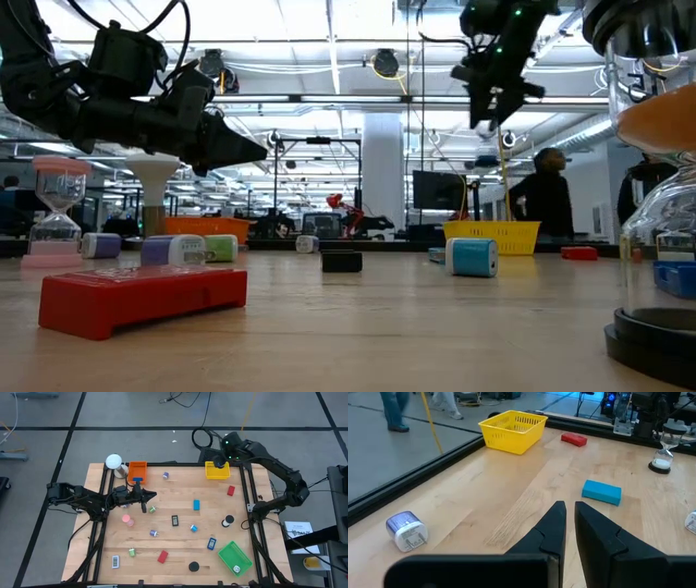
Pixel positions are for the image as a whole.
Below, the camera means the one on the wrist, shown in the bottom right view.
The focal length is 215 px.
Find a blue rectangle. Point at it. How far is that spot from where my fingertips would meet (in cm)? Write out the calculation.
Where the fingertips would meet: pixel (568, 508), depth ~ 11.0 cm
Blue rectangle: pixel (601, 491), depth ~ 34.9 cm
Ahead = object depth - fingertip depth = 34.9 - 11.0 = 23.9 cm
Right of the fingertips ~ 7.6 cm
Down from the fingertips ~ 1.4 cm
Straight-line distance = sqrt(ahead**2 + right**2 + down**2) = sqrt(23.9**2 + 7.6**2 + 1.4**2) = 25.1 cm
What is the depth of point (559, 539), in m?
0.067
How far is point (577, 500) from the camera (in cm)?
34.8
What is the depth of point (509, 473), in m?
0.402
